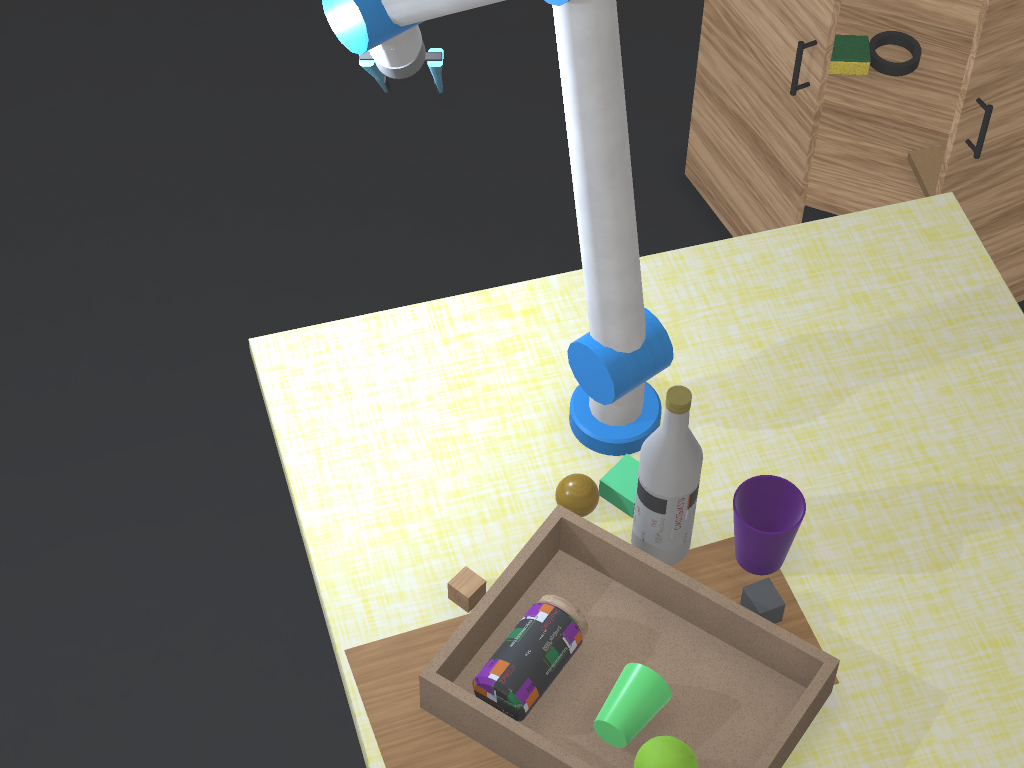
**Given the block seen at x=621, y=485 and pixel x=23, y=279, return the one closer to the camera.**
The block seen at x=621, y=485.

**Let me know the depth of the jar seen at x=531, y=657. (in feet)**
8.2 feet.

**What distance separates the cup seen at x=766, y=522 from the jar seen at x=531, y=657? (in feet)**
1.3 feet.

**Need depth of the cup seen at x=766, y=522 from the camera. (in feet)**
8.8 feet.

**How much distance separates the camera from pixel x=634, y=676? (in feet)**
8.2 feet.

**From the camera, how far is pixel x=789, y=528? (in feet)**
8.7 feet.

